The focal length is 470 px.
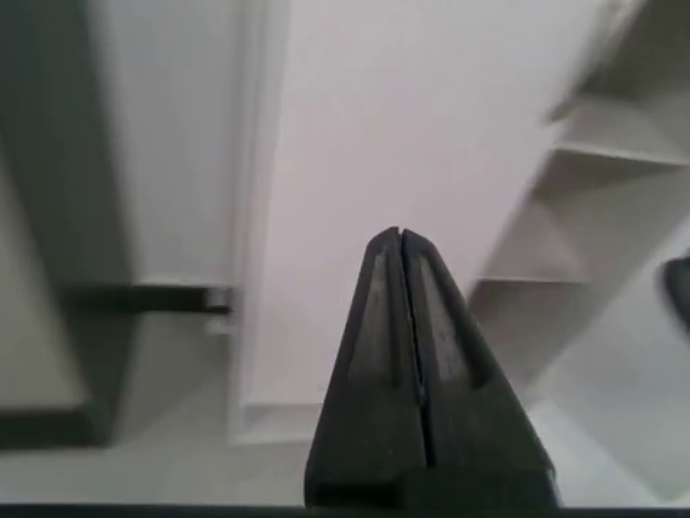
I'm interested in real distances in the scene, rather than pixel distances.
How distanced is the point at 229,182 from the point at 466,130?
1.344ft

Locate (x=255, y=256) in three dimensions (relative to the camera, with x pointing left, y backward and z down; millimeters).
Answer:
(84, -445, -2)

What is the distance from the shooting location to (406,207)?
1.451 ft

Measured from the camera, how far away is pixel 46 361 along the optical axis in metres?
0.490

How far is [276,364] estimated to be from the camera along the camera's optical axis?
1.841 feet

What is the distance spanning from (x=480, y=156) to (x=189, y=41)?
15.64 inches

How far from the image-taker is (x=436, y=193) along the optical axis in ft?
1.436

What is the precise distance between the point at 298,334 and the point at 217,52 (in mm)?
369

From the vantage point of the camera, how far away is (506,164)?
0.432 m

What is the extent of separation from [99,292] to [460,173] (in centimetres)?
50.2

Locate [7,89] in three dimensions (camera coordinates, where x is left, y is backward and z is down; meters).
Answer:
(0.268, -0.383, -0.135)

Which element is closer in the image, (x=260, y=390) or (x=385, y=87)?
(x=385, y=87)

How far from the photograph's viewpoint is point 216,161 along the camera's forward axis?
685 mm

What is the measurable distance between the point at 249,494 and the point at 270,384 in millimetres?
281

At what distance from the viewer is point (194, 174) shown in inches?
27.21

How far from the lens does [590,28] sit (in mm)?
363

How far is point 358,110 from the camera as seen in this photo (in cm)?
36.9

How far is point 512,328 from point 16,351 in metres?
0.754

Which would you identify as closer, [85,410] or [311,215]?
[311,215]

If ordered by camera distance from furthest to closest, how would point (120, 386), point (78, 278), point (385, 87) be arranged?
point (120, 386) → point (78, 278) → point (385, 87)

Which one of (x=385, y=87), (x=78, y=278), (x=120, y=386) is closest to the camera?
(x=385, y=87)

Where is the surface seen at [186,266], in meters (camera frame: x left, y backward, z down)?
(0.263, -0.791, 0.013)

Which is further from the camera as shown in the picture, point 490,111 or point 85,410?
point 85,410
